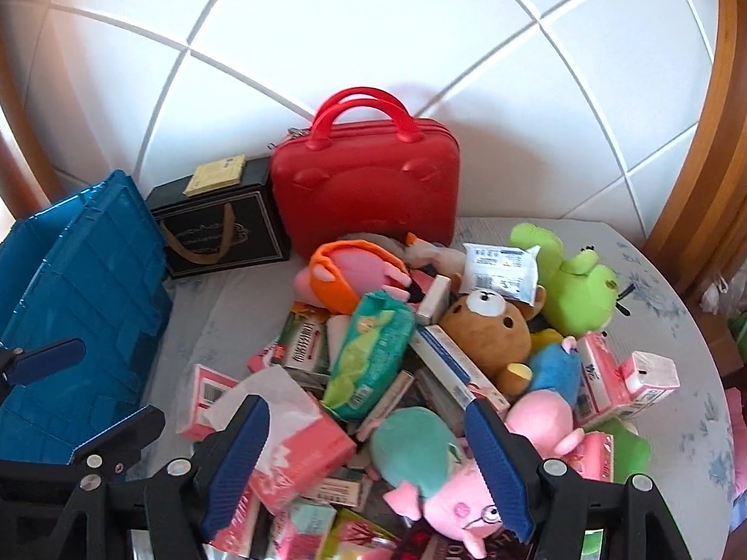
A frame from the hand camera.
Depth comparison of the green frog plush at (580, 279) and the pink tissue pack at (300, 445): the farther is the green frog plush.
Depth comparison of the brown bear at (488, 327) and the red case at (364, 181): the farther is the red case.
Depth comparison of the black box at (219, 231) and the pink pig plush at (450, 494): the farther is the black box.
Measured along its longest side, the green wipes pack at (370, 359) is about 14.7 centimeters.
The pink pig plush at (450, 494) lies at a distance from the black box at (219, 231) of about 54.4 centimeters.
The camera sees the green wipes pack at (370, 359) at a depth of 34.9 centimeters.
